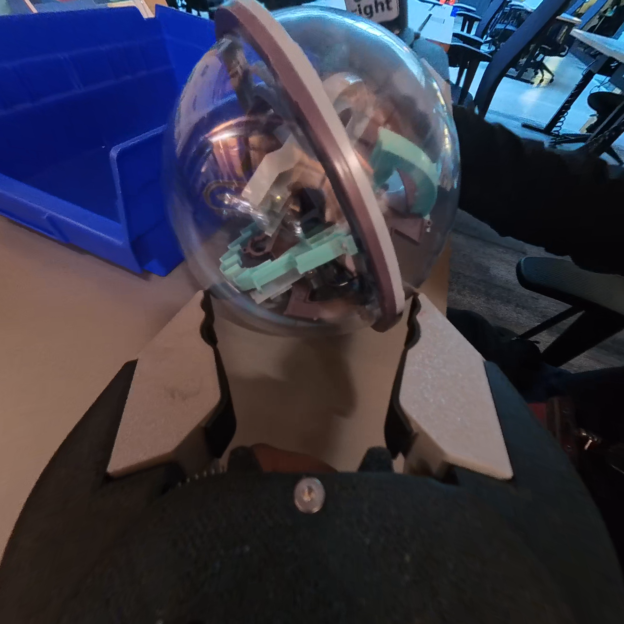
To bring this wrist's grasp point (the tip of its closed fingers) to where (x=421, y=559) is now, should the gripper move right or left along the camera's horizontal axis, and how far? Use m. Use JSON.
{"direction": "right", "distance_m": 0.018}

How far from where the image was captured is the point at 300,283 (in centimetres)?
10.5

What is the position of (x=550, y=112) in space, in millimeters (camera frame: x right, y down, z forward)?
(3260, -2734, 3585)

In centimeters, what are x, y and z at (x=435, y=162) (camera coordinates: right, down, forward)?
(4.6, -5.6, 9.8)

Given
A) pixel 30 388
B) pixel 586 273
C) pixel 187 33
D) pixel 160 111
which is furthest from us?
pixel 586 273

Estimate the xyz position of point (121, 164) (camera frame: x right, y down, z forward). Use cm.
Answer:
(-9.6, -7.4, 13.2)

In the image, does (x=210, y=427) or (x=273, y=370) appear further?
(x=273, y=370)

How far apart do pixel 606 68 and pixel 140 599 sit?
11.576 ft

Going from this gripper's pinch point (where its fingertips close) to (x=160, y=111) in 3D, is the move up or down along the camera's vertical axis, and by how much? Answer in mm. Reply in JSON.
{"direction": "up", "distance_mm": 252}

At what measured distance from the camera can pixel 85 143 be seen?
286 mm

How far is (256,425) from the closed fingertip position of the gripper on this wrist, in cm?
9.1

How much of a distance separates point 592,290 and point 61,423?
23.86 inches

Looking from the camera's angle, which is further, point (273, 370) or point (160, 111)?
point (160, 111)

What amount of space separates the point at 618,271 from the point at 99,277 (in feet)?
1.79

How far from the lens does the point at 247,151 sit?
0.09 meters

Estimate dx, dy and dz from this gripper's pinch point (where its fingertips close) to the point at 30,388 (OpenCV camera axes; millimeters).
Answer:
(-165, 60, 2)

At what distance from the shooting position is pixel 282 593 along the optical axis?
3.9 centimetres

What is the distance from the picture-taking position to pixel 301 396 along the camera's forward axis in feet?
0.57

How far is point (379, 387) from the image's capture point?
184 mm

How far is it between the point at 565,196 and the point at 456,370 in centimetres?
33.9

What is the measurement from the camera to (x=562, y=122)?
295.8cm

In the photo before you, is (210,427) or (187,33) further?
(187,33)

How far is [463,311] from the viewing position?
468mm

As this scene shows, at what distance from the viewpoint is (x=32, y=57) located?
22.8 centimetres

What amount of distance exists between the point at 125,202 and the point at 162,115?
310 millimetres

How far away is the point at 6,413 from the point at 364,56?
9.59 inches

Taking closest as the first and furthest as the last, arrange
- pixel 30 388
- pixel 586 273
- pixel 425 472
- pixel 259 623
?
pixel 259 623, pixel 425 472, pixel 30 388, pixel 586 273
